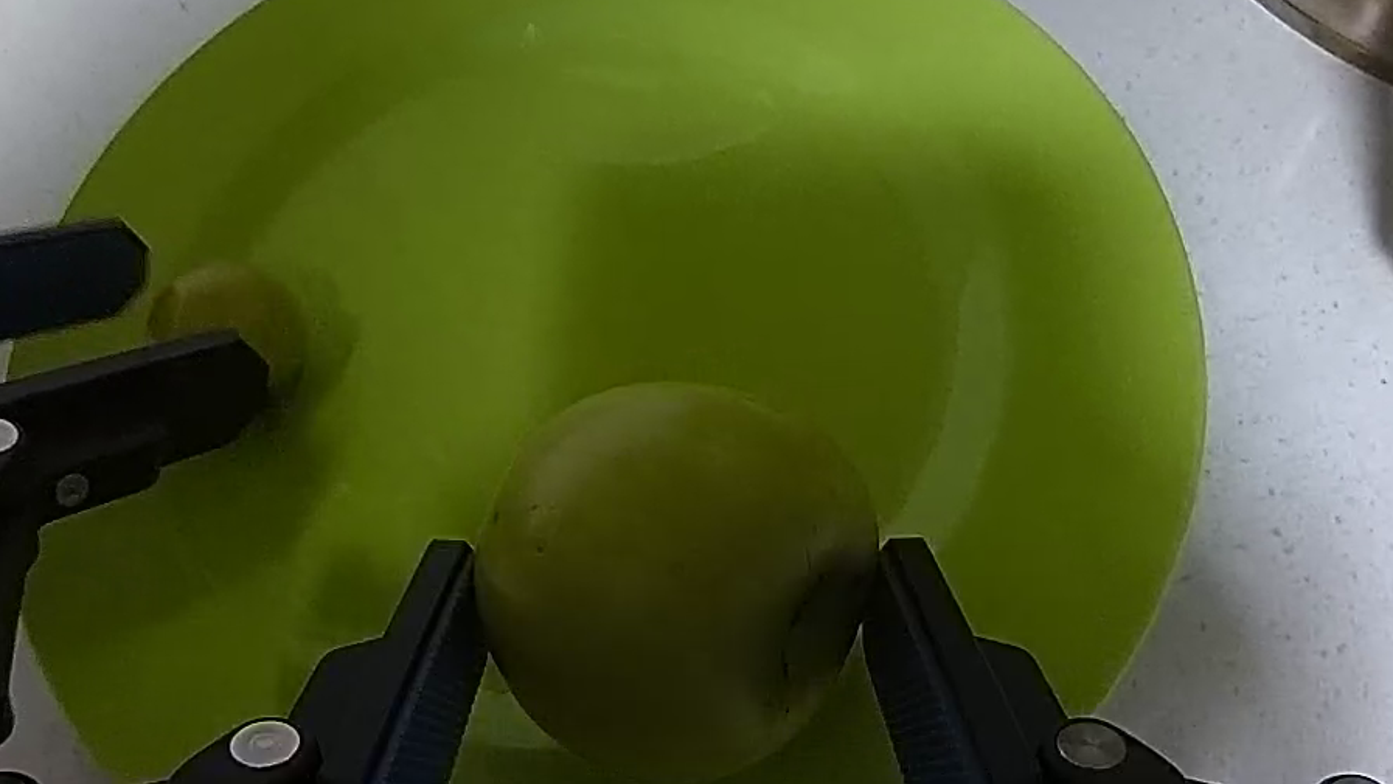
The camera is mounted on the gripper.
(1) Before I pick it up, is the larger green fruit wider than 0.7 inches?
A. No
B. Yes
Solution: B
